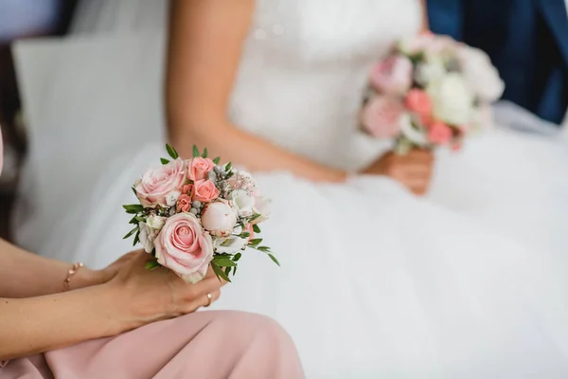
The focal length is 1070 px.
How far do you reckon the small bouquet @ 197,215 is from the pink rose @ 185,247?
[a] 0.04 metres
[b] 0.02 metres
[c] 0.09 metres
[a] 0.04 metres
Teleop here, how wide is the pink rose @ 185,247 so I can set the jaws?
[a] 0.07 metres
[b] 0.03 metres
[a] 0.07 metres
Give me the width of the small bouquet @ 197,215, please.
[a] 0.04 metres
[b] 0.16 metres
[c] 0.08 metres
[b] 0.16 metres
